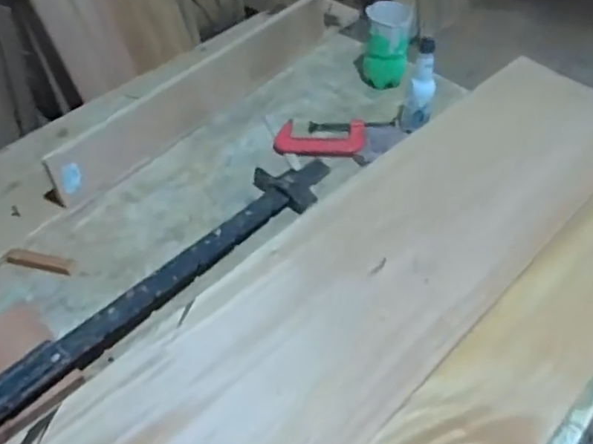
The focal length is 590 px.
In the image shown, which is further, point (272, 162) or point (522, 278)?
point (272, 162)

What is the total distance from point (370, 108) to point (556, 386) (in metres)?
0.659

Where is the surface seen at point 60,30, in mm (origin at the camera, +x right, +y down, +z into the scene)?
(-710, -583, 1844)

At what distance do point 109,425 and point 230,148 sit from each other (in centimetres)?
55.3

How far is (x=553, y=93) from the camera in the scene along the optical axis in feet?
3.670

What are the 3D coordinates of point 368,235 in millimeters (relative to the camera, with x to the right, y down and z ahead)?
(109, 20, 881)

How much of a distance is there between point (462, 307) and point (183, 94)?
0.654 metres

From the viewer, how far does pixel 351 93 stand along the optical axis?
4.203ft

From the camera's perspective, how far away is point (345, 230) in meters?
0.895

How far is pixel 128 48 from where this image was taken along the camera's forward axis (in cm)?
206.0

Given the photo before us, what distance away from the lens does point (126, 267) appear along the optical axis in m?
0.962

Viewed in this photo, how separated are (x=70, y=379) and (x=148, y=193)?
0.346m

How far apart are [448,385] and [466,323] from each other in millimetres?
96

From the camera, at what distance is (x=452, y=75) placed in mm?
2507

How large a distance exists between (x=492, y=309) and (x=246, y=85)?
705 millimetres

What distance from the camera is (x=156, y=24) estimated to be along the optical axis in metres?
2.112

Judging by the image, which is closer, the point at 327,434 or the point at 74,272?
the point at 327,434

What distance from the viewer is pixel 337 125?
1.150m

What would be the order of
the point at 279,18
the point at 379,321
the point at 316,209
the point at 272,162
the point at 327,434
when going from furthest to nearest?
1. the point at 279,18
2. the point at 272,162
3. the point at 316,209
4. the point at 379,321
5. the point at 327,434

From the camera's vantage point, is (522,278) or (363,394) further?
(522,278)

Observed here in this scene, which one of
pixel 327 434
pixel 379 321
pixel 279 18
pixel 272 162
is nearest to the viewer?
pixel 327 434

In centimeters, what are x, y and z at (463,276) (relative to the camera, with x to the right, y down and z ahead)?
(23.8, 7.8, 83.1)

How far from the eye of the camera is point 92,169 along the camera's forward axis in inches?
40.90
